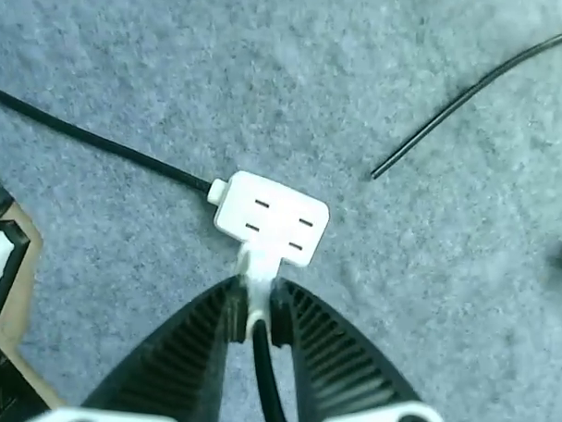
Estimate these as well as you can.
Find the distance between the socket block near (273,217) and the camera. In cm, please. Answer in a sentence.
Measured from the camera, the socket block near (273,217) is 18.8 cm away.

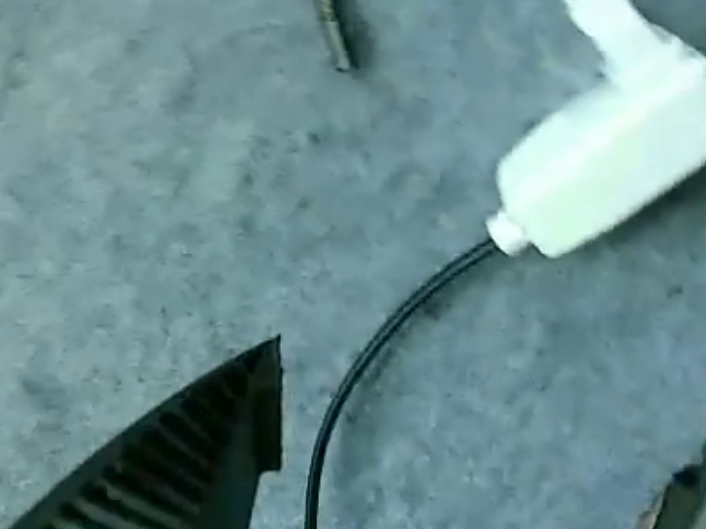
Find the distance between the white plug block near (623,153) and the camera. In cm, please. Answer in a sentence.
Measured from the camera, the white plug block near (623,153) is 17.0 cm away.

